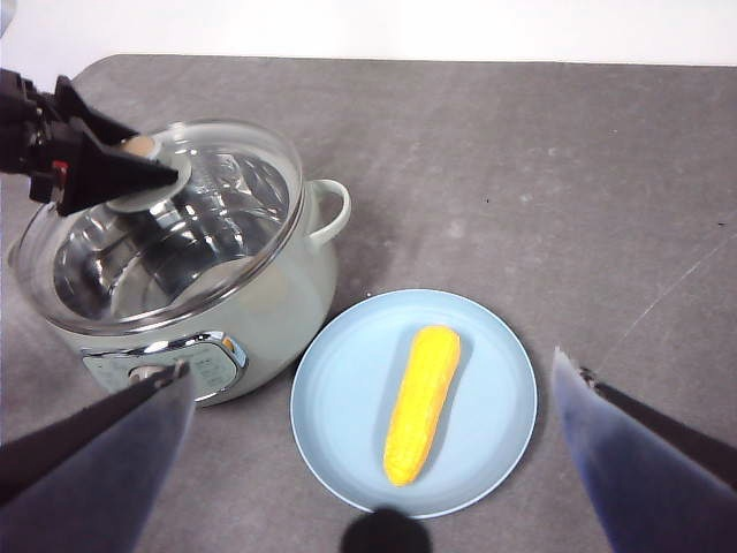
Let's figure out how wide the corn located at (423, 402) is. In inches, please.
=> Maybe 1.4 in.
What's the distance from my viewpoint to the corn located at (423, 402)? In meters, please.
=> Depth: 0.398 m.
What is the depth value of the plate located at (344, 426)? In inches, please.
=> Around 17.0 in.
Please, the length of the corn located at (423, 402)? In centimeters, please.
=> Roughly 13.1 cm.
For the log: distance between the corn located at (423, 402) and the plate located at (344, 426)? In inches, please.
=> It comes to 3.0 in.
